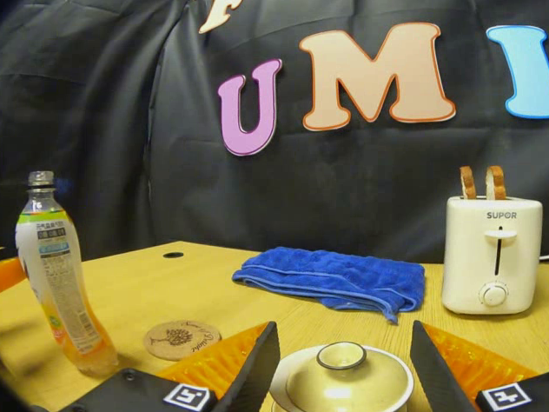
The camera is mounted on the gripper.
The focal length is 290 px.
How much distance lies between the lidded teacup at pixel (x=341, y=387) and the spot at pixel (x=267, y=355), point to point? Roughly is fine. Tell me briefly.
Approximately 2 inches.
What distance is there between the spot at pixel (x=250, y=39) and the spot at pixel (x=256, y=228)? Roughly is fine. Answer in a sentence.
It's about 29 inches.
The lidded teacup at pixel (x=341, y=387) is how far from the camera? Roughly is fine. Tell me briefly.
Estimated at 5 inches.
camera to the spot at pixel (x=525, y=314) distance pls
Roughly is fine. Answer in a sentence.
It's about 9 inches away.
